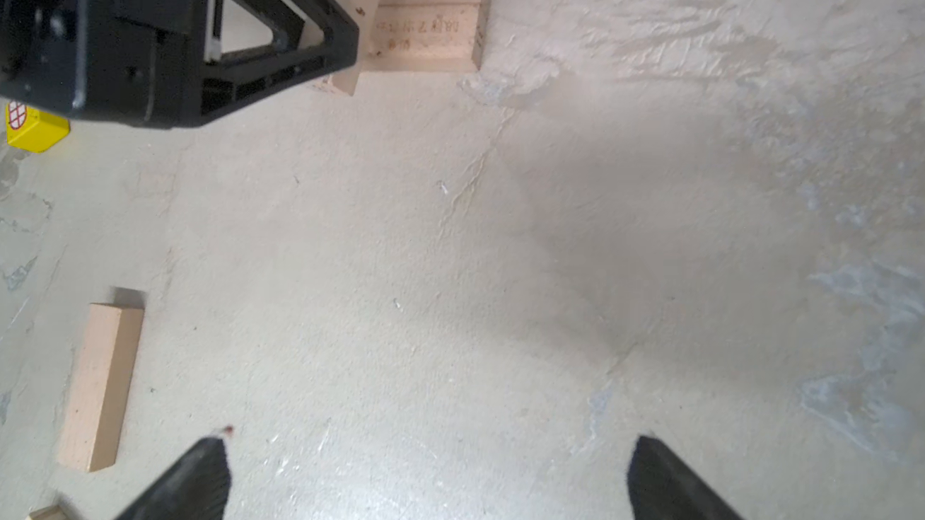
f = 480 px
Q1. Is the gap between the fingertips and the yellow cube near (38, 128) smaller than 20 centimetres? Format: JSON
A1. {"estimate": false}

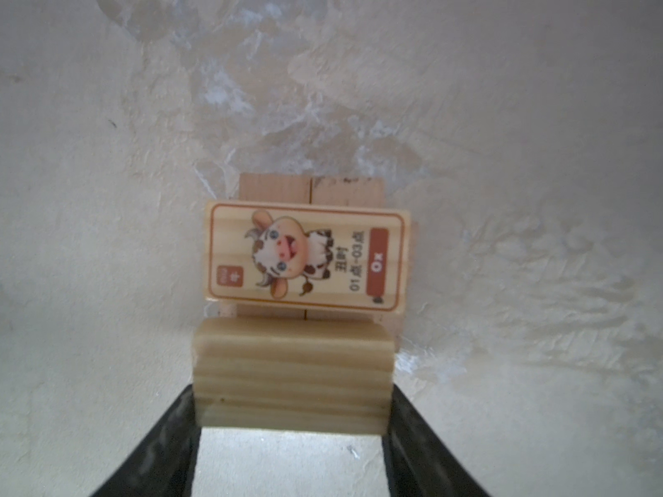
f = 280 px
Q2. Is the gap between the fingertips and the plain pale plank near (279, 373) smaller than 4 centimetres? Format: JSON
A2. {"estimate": true}

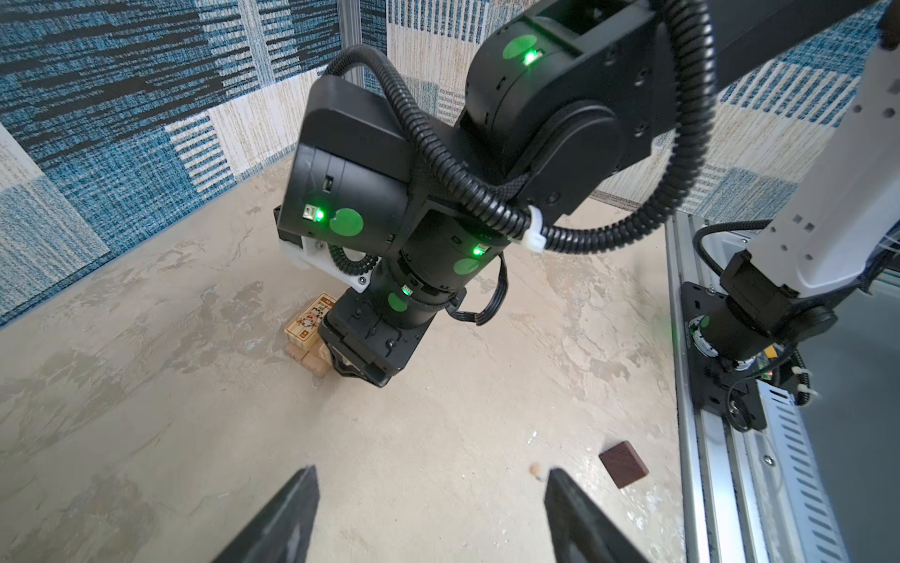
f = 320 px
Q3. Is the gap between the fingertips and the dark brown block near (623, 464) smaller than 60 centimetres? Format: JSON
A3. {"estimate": true}

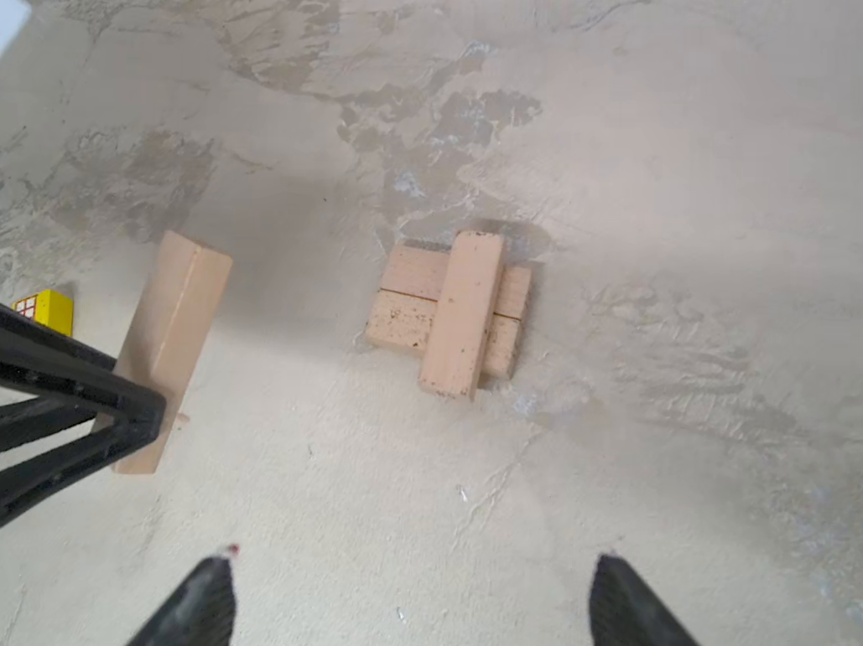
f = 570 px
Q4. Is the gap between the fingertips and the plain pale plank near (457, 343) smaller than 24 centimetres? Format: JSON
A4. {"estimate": true}

